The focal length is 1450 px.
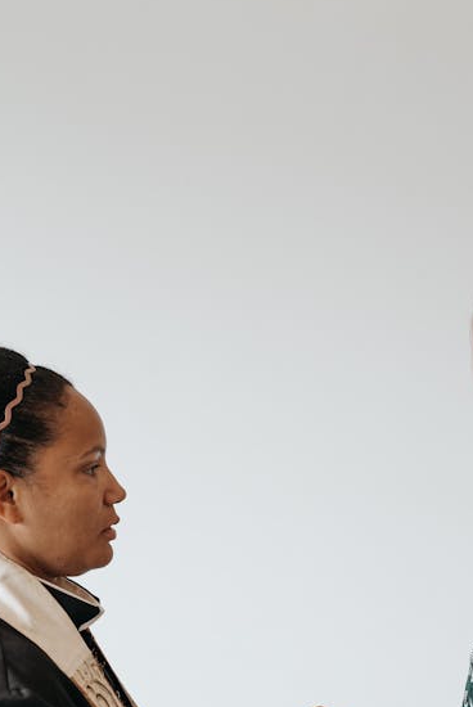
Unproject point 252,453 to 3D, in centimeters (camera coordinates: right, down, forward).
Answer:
(3, 21, 307)

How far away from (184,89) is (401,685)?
1.35m

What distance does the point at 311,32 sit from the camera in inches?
122

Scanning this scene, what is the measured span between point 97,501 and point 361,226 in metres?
1.50

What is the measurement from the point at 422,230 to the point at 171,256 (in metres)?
0.54

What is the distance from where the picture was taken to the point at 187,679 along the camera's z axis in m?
3.10

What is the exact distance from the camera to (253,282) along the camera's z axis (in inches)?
121

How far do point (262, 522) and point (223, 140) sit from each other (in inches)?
32.2

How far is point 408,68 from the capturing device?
3.06 m

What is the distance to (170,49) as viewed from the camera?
3.14 metres

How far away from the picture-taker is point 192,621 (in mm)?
3089

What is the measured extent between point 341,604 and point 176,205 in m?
0.92

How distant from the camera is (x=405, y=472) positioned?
9.92ft

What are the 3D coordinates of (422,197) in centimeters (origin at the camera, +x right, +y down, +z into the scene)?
(39, -33, 304)

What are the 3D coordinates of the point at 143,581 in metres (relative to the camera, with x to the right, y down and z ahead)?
(-0.20, 0.49, 3.10)

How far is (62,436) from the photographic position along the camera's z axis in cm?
167

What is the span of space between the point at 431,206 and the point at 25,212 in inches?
34.6

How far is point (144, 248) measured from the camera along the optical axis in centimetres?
313
